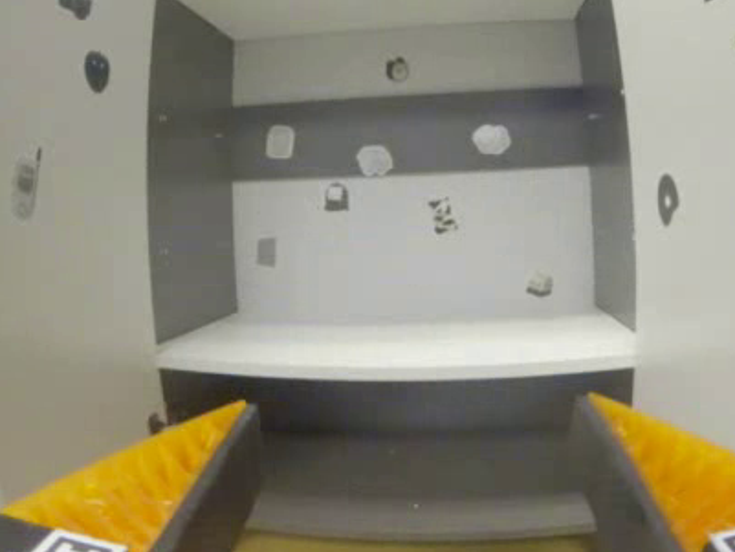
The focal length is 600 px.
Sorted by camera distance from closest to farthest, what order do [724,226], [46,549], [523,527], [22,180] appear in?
[46,549]
[724,226]
[22,180]
[523,527]

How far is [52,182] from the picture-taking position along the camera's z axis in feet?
1.193

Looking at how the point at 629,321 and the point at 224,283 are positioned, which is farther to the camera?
the point at 224,283

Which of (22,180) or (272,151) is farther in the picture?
(272,151)

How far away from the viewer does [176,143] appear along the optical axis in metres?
0.575

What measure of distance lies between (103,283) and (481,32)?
0.565 metres

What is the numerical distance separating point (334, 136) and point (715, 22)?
540mm

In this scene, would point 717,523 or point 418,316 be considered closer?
point 717,523

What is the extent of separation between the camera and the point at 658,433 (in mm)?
134

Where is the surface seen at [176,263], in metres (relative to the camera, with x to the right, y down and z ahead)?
(-0.197, -0.009, 0.589)

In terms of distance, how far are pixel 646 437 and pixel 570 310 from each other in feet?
2.067

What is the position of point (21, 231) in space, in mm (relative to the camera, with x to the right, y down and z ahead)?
(-223, -21, 332)

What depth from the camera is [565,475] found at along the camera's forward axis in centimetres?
59.2

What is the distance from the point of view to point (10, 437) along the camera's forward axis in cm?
31.2

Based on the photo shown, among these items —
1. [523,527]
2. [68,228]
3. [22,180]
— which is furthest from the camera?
[523,527]

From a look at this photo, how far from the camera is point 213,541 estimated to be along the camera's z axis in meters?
0.117

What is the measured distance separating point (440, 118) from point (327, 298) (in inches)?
11.85

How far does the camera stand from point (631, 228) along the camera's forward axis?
487 mm

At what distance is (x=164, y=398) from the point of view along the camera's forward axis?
1.728 feet

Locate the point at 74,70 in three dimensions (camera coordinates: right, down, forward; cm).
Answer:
(-22.3, -16.1, 37.4)

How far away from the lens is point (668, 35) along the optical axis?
31.3cm

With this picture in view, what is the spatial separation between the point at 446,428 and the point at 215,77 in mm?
597

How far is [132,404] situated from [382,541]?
0.299 meters
